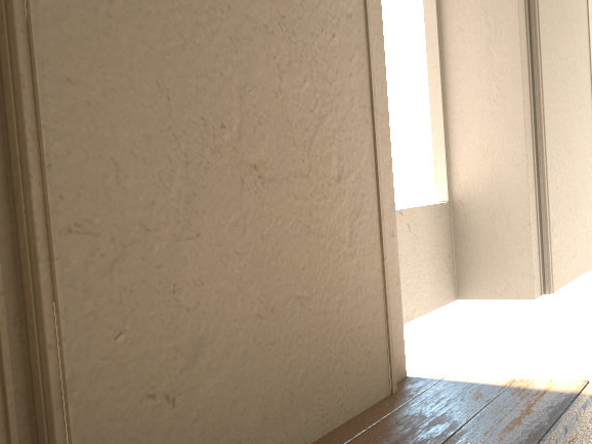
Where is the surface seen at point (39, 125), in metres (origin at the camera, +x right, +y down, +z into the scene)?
(-0.93, -0.35, 3.36)

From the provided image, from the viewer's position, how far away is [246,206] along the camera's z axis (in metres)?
4.59

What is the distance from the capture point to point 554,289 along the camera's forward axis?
1035cm

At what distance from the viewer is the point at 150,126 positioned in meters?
3.94

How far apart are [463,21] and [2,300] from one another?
785cm

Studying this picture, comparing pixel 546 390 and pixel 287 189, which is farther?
pixel 546 390

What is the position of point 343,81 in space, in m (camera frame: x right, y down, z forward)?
(0.30, -0.87, 5.65)

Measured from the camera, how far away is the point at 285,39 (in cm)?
503

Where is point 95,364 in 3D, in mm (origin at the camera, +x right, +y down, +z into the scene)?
(-779, 556, 3565)

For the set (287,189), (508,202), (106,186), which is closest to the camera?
(106,186)

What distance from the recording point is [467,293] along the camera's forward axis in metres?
10.3

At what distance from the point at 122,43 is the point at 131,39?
7 centimetres

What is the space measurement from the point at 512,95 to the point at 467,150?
0.78 metres

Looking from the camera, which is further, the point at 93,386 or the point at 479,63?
the point at 479,63

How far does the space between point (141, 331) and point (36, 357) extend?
563 millimetres

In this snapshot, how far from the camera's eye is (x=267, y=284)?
15.5 feet

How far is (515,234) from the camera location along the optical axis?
32.8ft

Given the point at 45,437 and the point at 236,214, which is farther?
the point at 236,214

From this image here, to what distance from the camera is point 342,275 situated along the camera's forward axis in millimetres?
5518

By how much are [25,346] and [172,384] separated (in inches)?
31.7

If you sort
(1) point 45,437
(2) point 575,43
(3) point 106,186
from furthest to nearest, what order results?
1. (2) point 575,43
2. (3) point 106,186
3. (1) point 45,437

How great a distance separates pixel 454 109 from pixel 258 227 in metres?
6.04

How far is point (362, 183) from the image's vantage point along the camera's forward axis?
19.1 ft
